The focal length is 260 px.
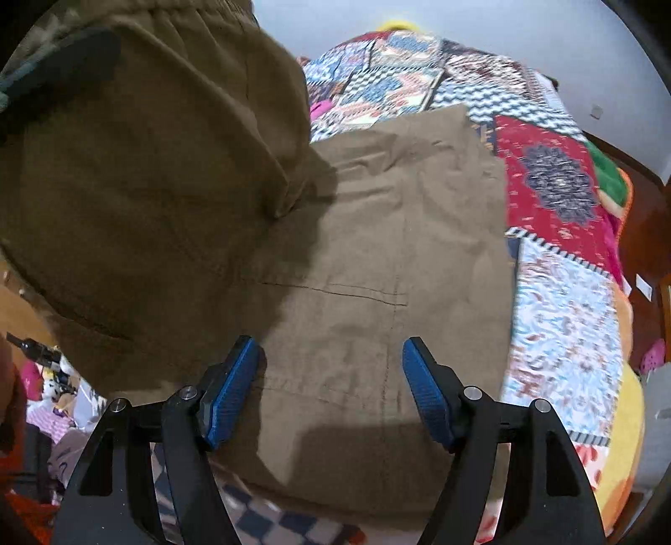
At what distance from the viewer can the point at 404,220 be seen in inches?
7.05

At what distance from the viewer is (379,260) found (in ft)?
0.545

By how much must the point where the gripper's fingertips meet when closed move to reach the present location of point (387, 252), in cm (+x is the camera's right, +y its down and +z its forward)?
(3.8, -5.4, 3.9)

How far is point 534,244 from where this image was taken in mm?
175

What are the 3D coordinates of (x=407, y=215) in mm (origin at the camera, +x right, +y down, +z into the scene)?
(58, -46, 181)

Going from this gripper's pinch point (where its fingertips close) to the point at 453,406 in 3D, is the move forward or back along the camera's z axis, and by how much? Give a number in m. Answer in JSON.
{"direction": "back", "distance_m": 0.062}

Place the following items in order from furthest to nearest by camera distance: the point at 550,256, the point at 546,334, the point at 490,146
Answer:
1. the point at 490,146
2. the point at 550,256
3. the point at 546,334

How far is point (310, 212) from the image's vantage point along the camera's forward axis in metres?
0.195

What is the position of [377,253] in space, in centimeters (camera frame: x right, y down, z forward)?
(3.2, -1.6, 16.9)

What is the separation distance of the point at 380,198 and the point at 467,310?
10.6 centimetres

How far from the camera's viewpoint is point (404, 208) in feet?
0.606

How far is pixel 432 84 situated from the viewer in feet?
0.941

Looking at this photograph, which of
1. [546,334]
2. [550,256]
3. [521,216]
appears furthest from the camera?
[521,216]

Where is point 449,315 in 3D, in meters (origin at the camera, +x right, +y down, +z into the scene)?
(0.071, 0.022, 0.139)

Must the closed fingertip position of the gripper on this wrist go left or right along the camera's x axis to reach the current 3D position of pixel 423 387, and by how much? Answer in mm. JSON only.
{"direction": "right", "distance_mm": 34}

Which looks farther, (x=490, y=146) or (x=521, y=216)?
(x=490, y=146)

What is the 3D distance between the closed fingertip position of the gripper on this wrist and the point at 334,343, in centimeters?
1.1

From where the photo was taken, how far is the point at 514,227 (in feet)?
0.613

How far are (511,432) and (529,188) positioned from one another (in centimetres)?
25.3

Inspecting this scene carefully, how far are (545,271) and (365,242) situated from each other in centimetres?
15.7

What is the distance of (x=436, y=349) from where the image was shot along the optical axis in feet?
0.423

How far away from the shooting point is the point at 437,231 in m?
0.169

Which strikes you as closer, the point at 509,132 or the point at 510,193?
the point at 510,193

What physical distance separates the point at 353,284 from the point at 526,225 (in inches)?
6.97

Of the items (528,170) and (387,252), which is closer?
(387,252)

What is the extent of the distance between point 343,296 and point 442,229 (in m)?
0.086

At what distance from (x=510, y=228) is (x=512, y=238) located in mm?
11
